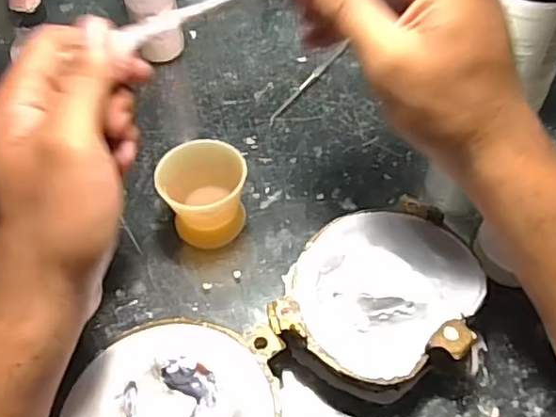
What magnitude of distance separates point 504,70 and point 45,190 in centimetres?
19.6

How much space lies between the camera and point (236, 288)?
1.145 ft

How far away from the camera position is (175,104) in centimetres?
44.6

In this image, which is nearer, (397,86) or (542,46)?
(397,86)

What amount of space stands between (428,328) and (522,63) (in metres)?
0.188

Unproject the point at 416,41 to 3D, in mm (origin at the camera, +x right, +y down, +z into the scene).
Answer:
(58, -70, 247)

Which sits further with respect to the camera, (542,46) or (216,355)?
(542,46)

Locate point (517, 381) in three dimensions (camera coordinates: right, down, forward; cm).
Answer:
(12.7, 9.2, 30.9)

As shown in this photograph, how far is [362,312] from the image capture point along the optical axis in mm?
312

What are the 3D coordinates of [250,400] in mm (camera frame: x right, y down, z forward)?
(-13, 91, 277)

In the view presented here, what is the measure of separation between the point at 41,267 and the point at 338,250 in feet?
0.526

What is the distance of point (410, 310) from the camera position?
0.305m

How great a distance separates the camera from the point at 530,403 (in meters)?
0.303

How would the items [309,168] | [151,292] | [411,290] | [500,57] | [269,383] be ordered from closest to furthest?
1. [500,57]
2. [269,383]
3. [411,290]
4. [151,292]
5. [309,168]

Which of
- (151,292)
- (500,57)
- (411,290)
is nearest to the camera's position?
(500,57)

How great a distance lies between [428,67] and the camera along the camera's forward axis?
0.810 ft

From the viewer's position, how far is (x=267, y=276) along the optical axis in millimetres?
353

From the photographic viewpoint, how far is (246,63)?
0.472 meters

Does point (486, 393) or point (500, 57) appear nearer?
point (500, 57)

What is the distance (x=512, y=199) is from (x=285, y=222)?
0.505 feet

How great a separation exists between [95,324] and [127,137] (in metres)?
0.115

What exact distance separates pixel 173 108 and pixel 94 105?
20.5 centimetres

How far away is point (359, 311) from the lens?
31.4 cm
